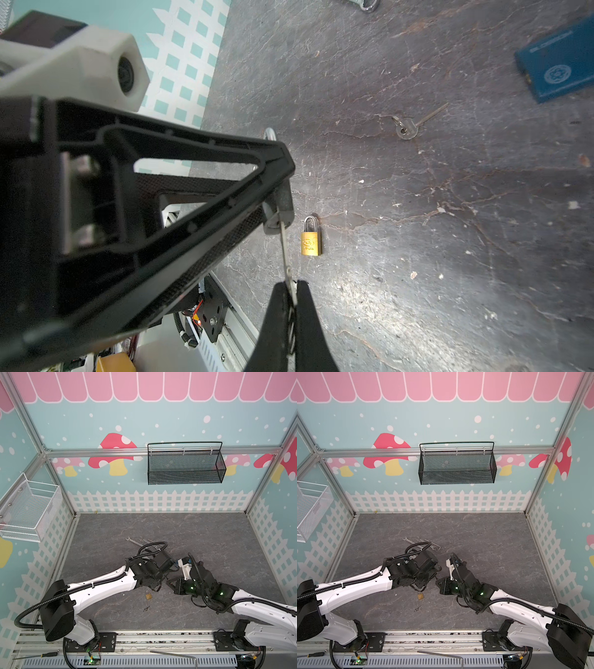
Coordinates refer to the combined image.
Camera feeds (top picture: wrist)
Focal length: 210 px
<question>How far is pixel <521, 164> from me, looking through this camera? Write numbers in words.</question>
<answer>one hundred forty millimetres</answer>
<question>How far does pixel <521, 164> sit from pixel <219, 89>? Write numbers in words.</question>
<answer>five hundred fifty-one millimetres</answer>
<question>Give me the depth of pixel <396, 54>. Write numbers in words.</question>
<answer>two hundred twelve millimetres</answer>
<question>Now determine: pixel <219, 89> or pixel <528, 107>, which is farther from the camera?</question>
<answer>pixel <219, 89></answer>
